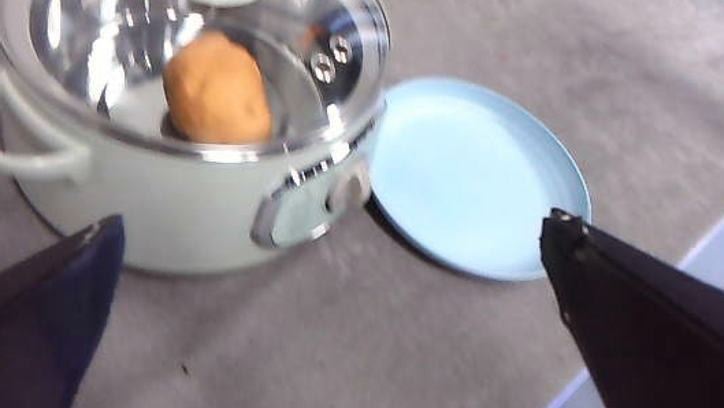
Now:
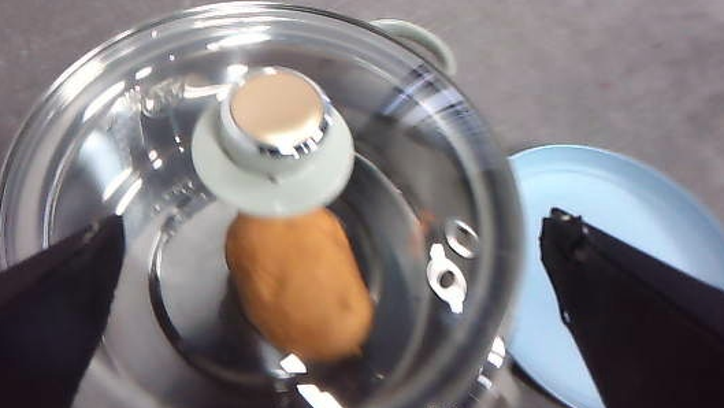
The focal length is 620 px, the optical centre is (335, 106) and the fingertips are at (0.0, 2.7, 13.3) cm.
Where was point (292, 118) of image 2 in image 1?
out of view
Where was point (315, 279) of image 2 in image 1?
[230, 86]
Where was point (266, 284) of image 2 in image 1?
[192, 86]
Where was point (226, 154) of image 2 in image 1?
out of view
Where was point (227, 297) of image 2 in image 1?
[159, 128]
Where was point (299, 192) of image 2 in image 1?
out of view
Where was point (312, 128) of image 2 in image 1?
out of view
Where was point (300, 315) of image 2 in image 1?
[215, 109]
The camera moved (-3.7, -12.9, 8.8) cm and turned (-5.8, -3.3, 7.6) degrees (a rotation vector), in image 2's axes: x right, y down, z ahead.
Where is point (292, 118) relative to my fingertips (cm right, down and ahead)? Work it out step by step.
In image 1: out of view, so can't triangulate
Depth ~ 25.6 cm
Right of the camera = (x - centre x) * depth / focal length = (292 - 335) * 25.6 / 620 = -1.8 cm
Down from the camera = (y - centre y) * depth / focal length = (118 - 106) * 25.6 / 620 = 0.5 cm
Offset = (right, down, depth) - fingertips = (-1.8, 0.5, 25.6) - (0.0, 2.7, 13.3) = (-1.8, -2.2, 12.3) cm
Between the fingers? no
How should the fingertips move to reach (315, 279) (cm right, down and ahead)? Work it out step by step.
In image 1: (230, 86)
Lens distortion: small
Corrected for the turn = (230, 86) rotated by (5.8, 3.3, -7.6) degrees = (260, 35)
Shift in y = 35 - 279 = -244 px
Pixels from centre = 35 - 106 = -71 px
Depth = (focal length * move down - pixels from centre * move ahead) / shift = (620 * (-12.9) - (-71) * 8.8) / (-244) = (-7998 - (-624.8)) / (-244) = -7373.2 / (-244) = 30.2 cm
Right of the camera = (x - centre x) * depth / focal length = (315 - 335) * 30.2 / 620 = -1.0 cm
Down from the camera = (y - centre y) * depth / focal length = (279 - 106) * 30.2 / 620 = 8.4 cm
Offset = (right, down, depth) - fingertips = (-1.0, 8.4, 30.2) - (0.0, 2.7, 13.3) = (-1.0, 5.7, 16.9) cm
Between the fingers? no
